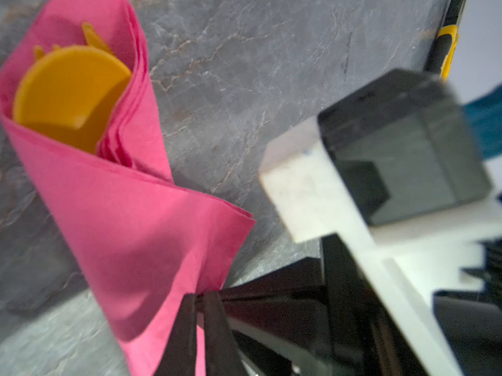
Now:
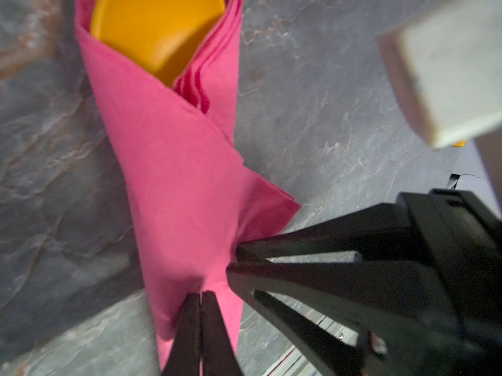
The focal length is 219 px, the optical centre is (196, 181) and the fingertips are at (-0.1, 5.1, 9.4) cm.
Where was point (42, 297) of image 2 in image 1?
out of view
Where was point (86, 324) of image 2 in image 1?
[43, 368]
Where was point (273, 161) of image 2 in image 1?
[217, 185]
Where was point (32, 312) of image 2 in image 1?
out of view
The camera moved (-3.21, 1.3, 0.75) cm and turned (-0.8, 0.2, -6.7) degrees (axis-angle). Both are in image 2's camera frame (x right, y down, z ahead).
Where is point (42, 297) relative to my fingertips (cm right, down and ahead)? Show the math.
In image 1: out of view, so can't triangulate
Estimated depth ~ 8.0 cm
Right of the camera ~ -5.7 cm
Down from the camera ~ 4.0 cm
Offset = (right, down, depth) - fingertips = (-5.7, 4.0, 8.0) - (-0.1, 5.1, 9.4) = (-5.6, -1.1, -1.4) cm
Between the fingers? no
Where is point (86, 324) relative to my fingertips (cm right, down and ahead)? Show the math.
In image 1: (43, 368)
Lens distortion: small
Corrected for the turn = (43, 368) rotated by (0.8, -0.2, 6.7) degrees = (23, 344)
Shift in x = 23 - 86 = -63 px
Pixels from centre = 23 - 196 = -173 px
Depth = (focal length * move right - pixels from centre * move ahead) / shift = (219 * (-3.21) - (-173) * 0.75) / (-63) = (-702.99 - (-129.75)) / (-63) = -573.24 / (-63) = 9.1 cm
Right of the camera ~ -4.6 cm
Down from the camera ~ 5.6 cm
Offset = (right, down, depth) - fingertips = (-4.6, 5.6, 9.1) - (-0.1, 5.1, 9.4) = (-4.5, 0.5, -0.3) cm
Between the fingers? maybe
